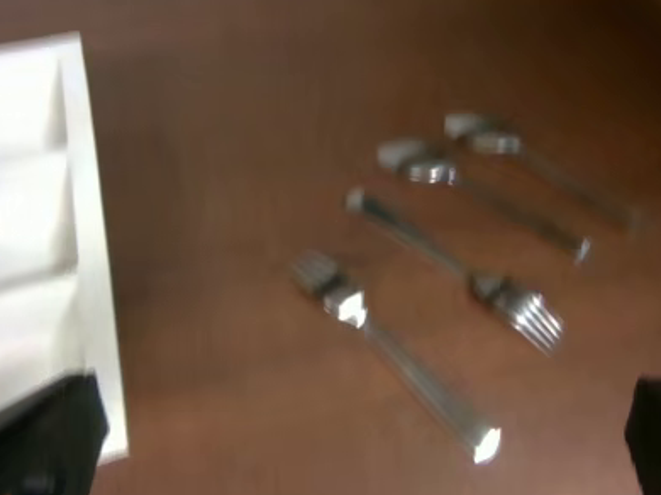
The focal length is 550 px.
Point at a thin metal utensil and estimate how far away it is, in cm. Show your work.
Location: (327, 285)
Endpoints: (302, 257), (494, 453)
Size in pixels = sqrt((494 - 302)^2 + (453 - 257)^2) = 274 px
Physical size ≈ 18.5 cm
Distance = focal length * physical size / size in pixels = 550 * 18.5 / 274 = 37.1 cm
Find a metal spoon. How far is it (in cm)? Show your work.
Location: (416, 160)
Endpoints: (382, 144), (589, 245)
Size in pixels = sqrt((589 - 382)^2 + (245 - 144)^2) = 230 px
Physical size ≈ 18.9 cm
Distance = focal length * physical size / size in pixels = 550 * 18.9 / 230 = 45.2 cm
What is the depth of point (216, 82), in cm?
51.2
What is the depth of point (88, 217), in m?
0.374
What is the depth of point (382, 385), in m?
0.363
